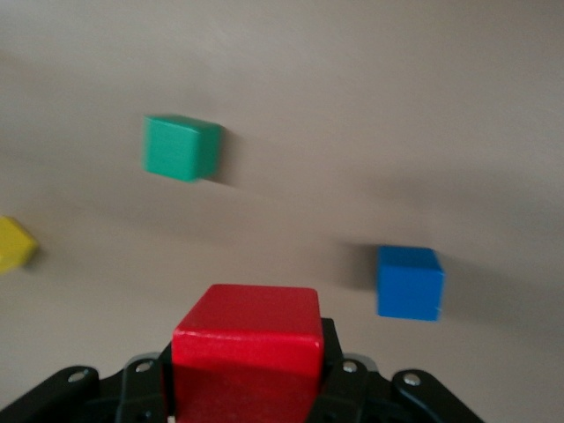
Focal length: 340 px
**Question:** So how far away from us is the blue block at 410,282 in this picture in cm?
**Answer:** Looks like 28.8 centimetres.

**Question:** How far away from the viewer does pixel 16,357 sit in cm?
**Answer:** Pixel 16,357 sits about 49.9 centimetres away.

**Question:** the camera and pixel 453,166 more than 20 centimetres apart? (Y/N)
**Answer:** Y

